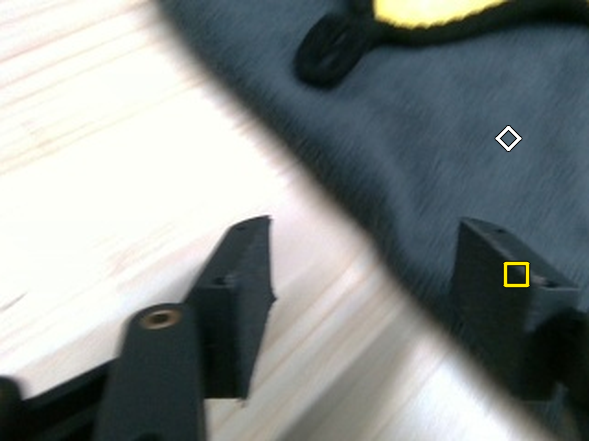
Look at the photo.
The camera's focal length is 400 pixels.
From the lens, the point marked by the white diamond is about 15.0 centimetres away.
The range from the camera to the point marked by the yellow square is 7.1 centimetres.
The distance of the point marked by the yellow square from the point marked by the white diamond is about 9.9 centimetres.
